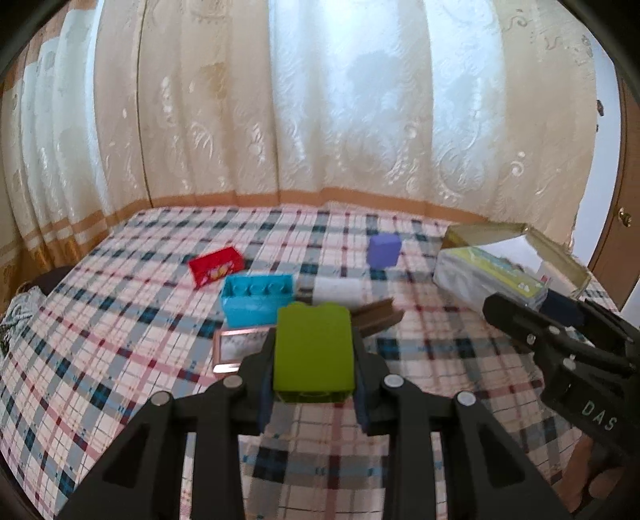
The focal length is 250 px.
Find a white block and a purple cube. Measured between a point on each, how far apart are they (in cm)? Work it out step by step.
White block: at (338, 290), depth ~ 23.6 cm
Purple cube: at (384, 250), depth ~ 28.9 cm
Offset across the image ~ 7.7 cm
Depth offset = 28.9 - 23.6 = 5.3 cm
Distance = sqrt(offset across the image**2 + depth offset**2) = sqrt(7.7**2 + 5.3**2) = 9.3 cm
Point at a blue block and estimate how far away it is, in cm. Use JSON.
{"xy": [256, 298], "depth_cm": 19.7}
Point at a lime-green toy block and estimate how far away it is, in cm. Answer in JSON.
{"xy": [314, 352], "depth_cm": 9.3}
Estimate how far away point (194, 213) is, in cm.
43.7
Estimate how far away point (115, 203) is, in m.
0.430
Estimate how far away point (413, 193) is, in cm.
40.8
